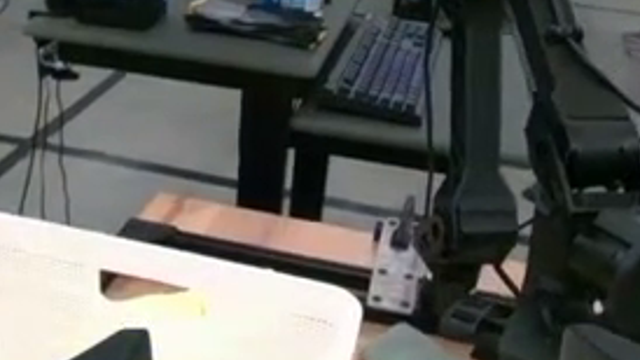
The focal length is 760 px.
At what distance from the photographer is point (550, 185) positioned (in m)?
0.586

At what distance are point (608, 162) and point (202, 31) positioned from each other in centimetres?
76.4

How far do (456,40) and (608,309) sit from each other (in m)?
0.324

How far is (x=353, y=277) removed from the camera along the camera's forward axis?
0.878m

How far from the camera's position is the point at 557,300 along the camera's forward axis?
1.959 feet

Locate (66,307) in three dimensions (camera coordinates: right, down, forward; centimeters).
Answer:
(-18.8, 9.4, 54.7)

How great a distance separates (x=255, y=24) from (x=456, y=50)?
49.9 cm

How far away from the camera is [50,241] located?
53.1cm

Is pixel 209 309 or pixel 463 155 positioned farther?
pixel 463 155

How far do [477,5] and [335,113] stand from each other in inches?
17.42

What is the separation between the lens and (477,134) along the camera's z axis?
76.6cm

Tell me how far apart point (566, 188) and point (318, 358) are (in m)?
0.224

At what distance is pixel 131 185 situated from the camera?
2779mm

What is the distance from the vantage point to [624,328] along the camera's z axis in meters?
0.535

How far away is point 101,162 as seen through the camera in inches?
114.85

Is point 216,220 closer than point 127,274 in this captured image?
No

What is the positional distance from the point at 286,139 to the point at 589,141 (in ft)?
2.100

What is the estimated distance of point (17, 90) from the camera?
3455mm

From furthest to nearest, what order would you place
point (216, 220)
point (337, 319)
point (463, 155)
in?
point (216, 220), point (463, 155), point (337, 319)

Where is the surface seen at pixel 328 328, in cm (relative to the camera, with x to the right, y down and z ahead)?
(0.5, 9.9, 50.1)

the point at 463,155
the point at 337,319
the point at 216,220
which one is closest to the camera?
the point at 337,319

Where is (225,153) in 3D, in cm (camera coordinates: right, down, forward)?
(-39.2, -10.7, 309.8)
